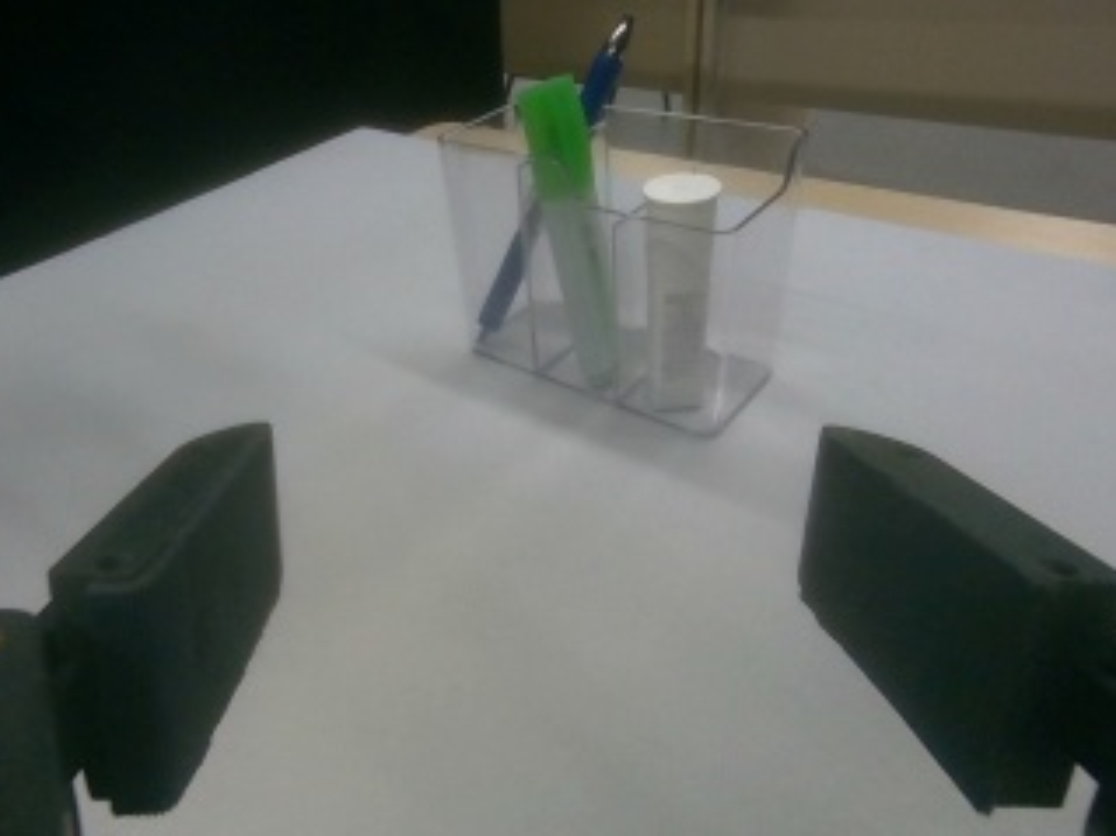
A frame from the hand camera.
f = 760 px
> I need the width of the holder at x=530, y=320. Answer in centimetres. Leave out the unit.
13.1
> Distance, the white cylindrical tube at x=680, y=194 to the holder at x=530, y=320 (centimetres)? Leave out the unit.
8.7
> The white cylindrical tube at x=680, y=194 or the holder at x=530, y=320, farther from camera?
holder
